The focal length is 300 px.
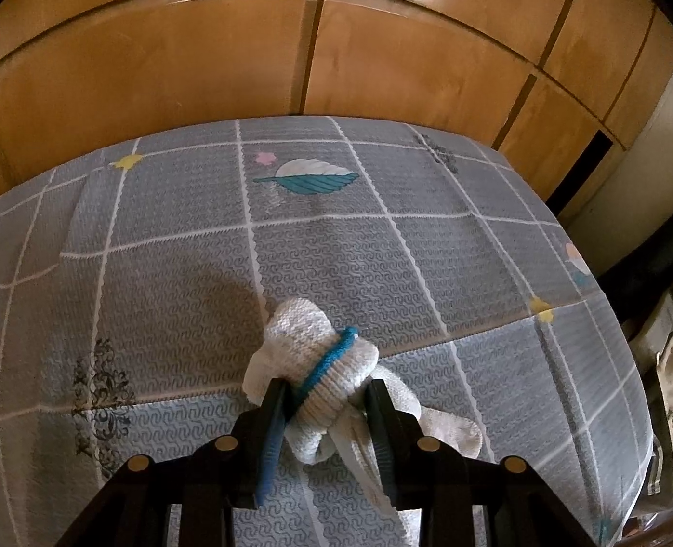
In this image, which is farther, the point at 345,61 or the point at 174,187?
the point at 345,61

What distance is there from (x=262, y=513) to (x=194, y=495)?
0.248 feet

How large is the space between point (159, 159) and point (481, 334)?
0.299m

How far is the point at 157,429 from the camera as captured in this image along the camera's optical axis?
111 mm

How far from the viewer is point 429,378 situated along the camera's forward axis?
15.8 centimetres

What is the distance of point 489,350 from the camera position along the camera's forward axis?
0.579 ft

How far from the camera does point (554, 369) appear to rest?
0.178 metres

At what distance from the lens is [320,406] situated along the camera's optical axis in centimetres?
10.4

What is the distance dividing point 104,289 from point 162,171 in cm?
11.9

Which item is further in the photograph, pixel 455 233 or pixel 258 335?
pixel 455 233

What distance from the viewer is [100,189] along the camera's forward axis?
18.9 centimetres

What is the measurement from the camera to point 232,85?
0.272m

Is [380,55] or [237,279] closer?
[237,279]

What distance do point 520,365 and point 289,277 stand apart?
171mm

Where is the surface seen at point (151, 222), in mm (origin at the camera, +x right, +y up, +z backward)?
(-132, 40, -181)

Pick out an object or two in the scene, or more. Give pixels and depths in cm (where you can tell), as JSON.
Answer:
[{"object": "blue band", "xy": [323, 358]}, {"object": "grey patterned bedsheet", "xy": [381, 242], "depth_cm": 21.2}]

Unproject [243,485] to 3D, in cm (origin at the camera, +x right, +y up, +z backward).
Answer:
(-2.3, -5.3, -5.8)

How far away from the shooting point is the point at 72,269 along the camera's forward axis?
14.5 cm
